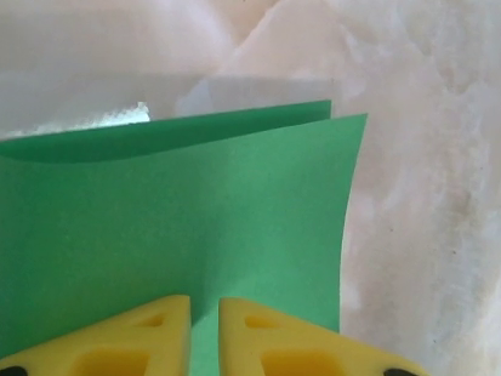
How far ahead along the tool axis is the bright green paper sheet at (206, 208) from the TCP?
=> 0.011 metres
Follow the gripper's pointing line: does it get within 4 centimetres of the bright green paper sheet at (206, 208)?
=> yes
